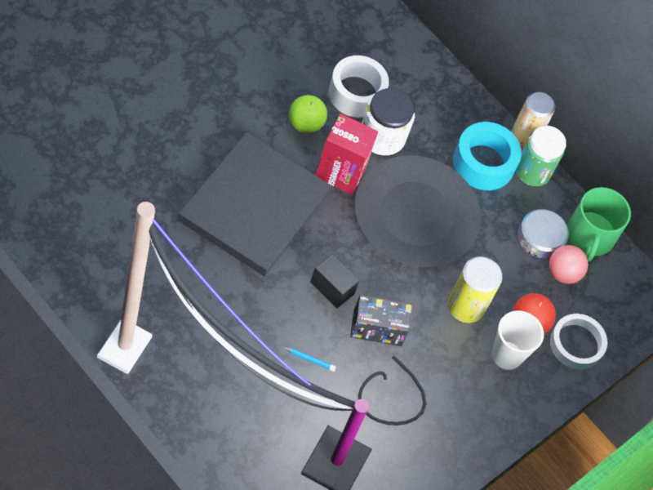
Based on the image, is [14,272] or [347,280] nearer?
[14,272]

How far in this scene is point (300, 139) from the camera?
310.3 centimetres

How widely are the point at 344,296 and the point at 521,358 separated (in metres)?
0.310

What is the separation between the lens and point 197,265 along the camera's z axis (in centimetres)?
294.4

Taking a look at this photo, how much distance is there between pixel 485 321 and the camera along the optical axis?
2985 millimetres

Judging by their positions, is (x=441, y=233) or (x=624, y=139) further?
(x=624, y=139)

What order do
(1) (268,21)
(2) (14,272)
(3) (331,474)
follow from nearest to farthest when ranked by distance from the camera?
(2) (14,272)
(3) (331,474)
(1) (268,21)

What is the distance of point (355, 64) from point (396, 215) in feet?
0.983

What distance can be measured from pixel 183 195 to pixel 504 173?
56.8cm

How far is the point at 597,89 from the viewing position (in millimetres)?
3308

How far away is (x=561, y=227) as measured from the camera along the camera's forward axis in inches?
120.60

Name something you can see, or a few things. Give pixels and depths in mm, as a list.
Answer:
- can [542,233]: 3051 mm

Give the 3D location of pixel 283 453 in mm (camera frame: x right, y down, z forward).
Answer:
(-69, 335, 2804)

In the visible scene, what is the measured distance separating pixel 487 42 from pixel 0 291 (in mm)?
1348

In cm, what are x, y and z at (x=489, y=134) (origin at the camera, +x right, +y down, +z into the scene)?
(29.2, -19.8, 313.1)

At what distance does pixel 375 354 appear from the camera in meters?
2.918

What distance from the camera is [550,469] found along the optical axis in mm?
3885

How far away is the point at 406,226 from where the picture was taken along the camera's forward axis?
3.047 metres
